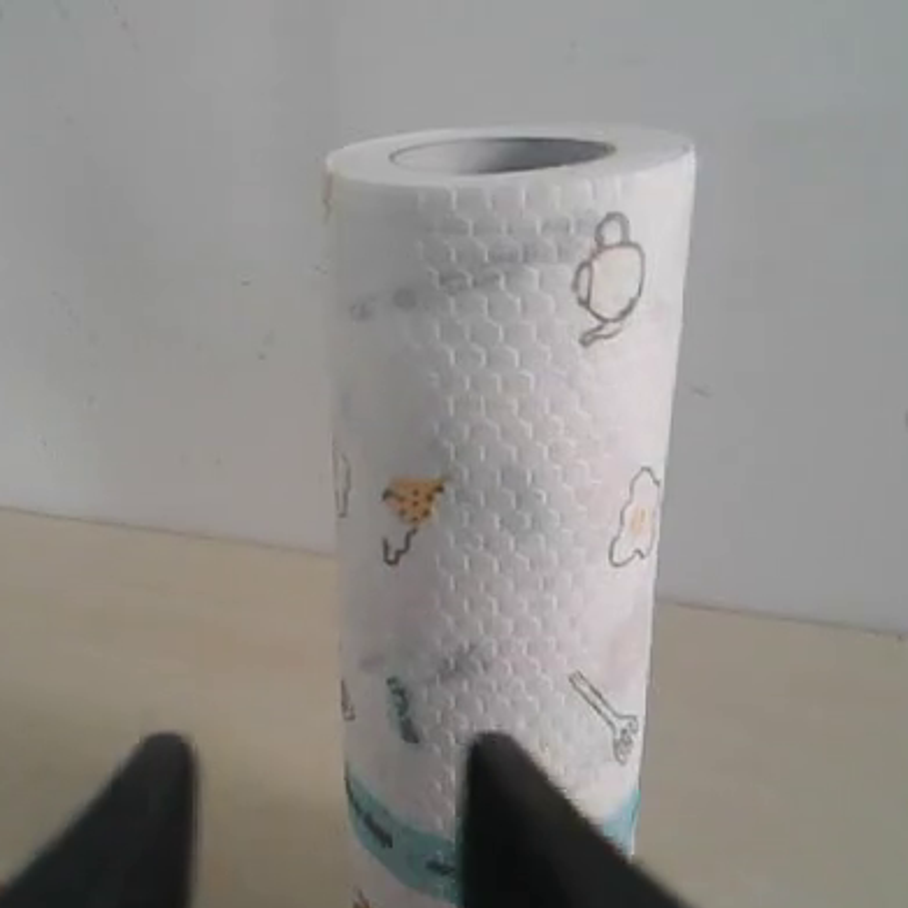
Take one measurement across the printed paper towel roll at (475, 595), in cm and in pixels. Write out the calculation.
Physical span ≈ 7.7 cm
Opposite edges: (340, 595), (651, 595)
Apparent span = 651 − 340 = 311 px
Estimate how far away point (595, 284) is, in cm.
23.6
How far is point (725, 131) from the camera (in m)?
0.442
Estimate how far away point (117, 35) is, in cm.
53.0
